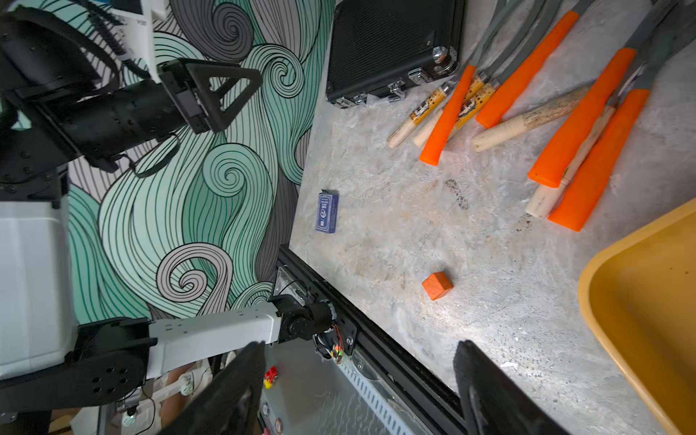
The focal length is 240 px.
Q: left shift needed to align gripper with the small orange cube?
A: no
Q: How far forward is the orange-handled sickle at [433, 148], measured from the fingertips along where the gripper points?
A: The orange-handled sickle at [433, 148] is 30.8 centimeters ahead.
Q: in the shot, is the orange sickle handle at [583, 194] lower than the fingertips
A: No.
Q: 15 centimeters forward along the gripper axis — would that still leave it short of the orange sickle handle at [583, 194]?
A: yes
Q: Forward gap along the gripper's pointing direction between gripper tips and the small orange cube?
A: Close to 22.7 centimeters.
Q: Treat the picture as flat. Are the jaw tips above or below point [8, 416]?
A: The jaw tips appear above point [8, 416] in the picture.
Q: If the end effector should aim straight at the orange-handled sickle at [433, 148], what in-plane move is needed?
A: The move is 11.5 centimeters to the right and 0.7 centimeters up.
